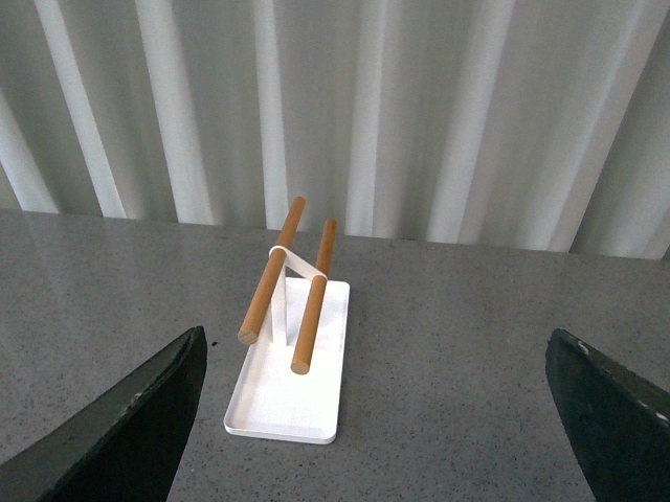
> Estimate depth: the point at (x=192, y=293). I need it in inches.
22.5 inches
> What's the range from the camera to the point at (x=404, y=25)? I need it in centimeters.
52.7 centimeters
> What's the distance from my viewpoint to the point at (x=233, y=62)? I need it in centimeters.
59.9 centimeters
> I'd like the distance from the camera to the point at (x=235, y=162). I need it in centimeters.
69.3 centimeters
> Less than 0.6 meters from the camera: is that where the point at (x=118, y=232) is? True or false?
false
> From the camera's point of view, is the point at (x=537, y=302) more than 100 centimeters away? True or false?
false
